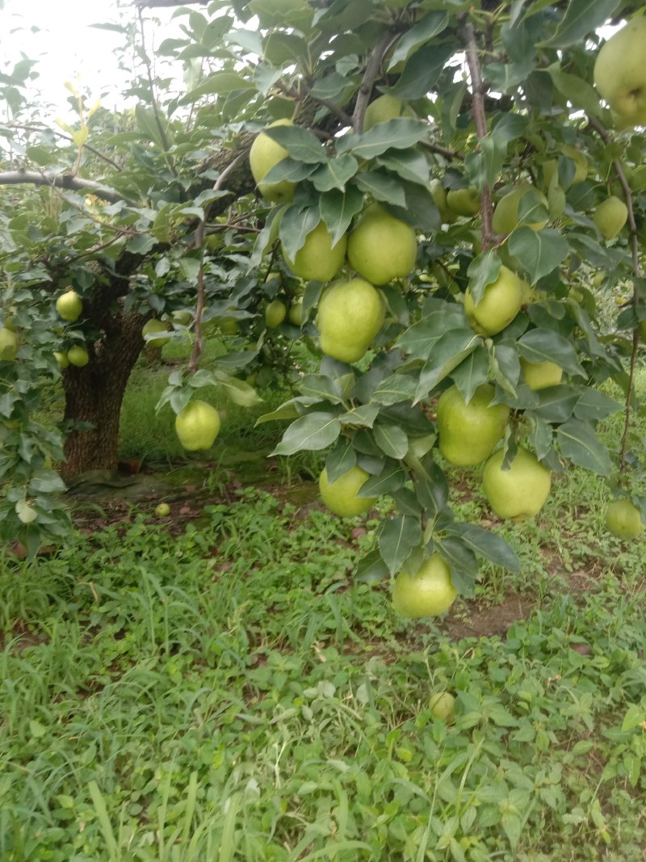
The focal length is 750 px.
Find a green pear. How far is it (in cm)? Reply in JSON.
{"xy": [469, 425], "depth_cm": 78.3}
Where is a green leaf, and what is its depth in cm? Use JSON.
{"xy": [383, 138], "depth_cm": 78.8}
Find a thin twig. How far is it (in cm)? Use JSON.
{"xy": [479, 127], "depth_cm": 78.1}
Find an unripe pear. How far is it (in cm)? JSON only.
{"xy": [349, 319], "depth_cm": 85.0}
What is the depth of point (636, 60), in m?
0.704
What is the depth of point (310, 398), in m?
0.890
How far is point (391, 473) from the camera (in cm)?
87.8
